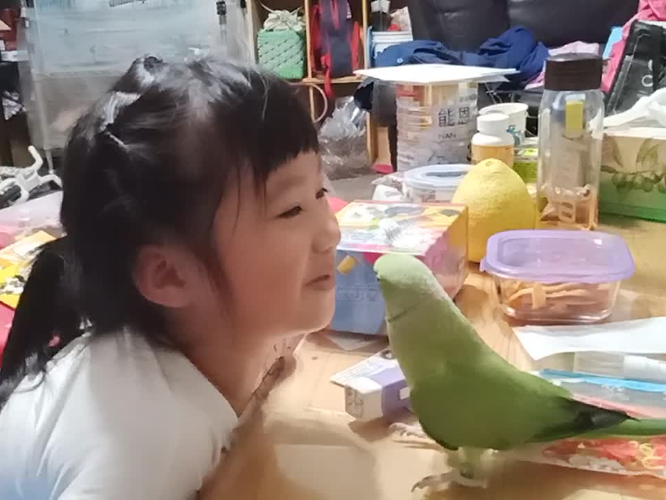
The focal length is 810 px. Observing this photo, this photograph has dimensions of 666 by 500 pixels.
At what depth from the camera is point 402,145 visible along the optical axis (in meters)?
1.12

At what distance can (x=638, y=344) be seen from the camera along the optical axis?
673 mm

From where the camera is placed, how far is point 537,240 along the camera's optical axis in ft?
2.71

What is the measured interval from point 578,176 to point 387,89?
1156 millimetres

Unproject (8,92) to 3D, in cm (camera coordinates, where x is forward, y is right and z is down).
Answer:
(339, -134, -65)

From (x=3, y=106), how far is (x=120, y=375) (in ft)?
10.3

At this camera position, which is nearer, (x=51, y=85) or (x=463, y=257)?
(x=463, y=257)

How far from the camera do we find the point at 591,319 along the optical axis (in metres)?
0.73

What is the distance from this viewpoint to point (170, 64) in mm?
577

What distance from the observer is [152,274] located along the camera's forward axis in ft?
1.80

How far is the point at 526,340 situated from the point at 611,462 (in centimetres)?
19

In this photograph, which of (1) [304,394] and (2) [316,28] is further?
(2) [316,28]

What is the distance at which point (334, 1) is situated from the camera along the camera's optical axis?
10.6 ft

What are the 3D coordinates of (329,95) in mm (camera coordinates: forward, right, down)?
(3342, -15, -633)

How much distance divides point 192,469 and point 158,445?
0.11ft

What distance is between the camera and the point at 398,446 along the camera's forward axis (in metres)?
0.56

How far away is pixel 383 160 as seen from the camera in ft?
11.0

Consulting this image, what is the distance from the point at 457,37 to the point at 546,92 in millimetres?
1842

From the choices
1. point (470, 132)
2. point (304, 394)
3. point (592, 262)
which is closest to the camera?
point (304, 394)

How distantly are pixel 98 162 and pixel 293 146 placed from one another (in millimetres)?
131

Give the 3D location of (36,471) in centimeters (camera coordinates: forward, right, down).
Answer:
(55, -20, 15)

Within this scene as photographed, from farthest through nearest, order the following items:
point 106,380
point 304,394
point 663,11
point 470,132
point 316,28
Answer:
1. point 316,28
2. point 663,11
3. point 470,132
4. point 304,394
5. point 106,380
